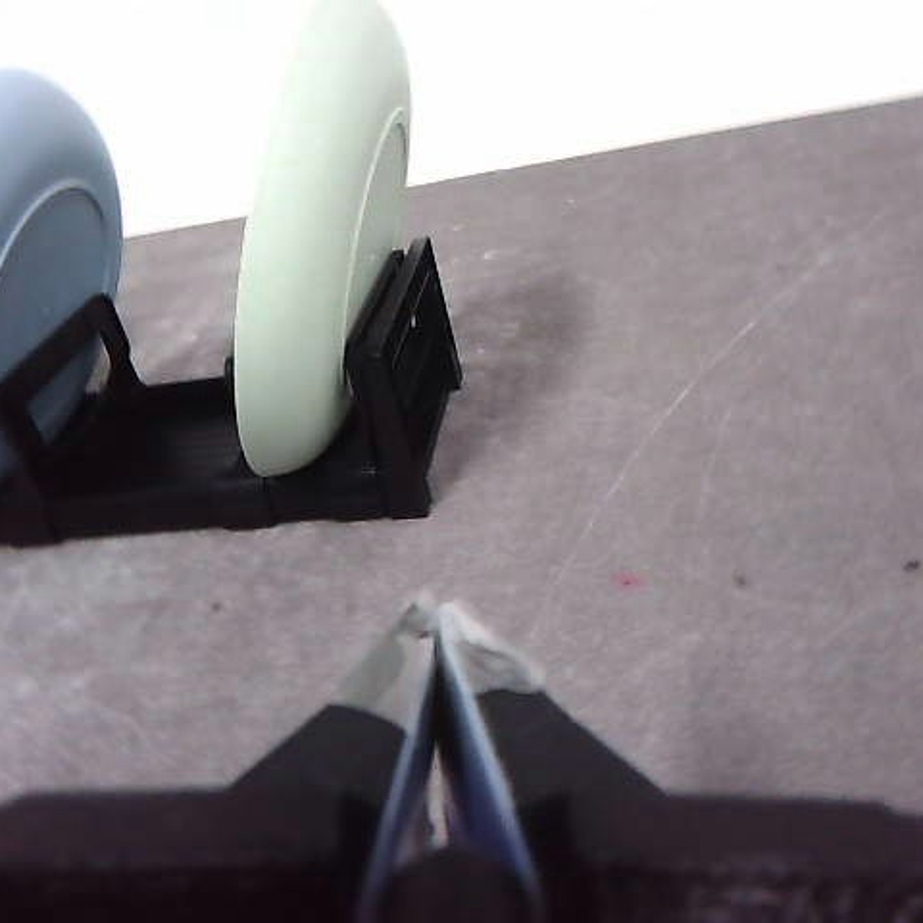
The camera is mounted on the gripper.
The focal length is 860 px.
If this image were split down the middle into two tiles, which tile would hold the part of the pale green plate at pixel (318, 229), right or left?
left
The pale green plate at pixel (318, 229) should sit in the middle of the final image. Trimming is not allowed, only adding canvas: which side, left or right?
left
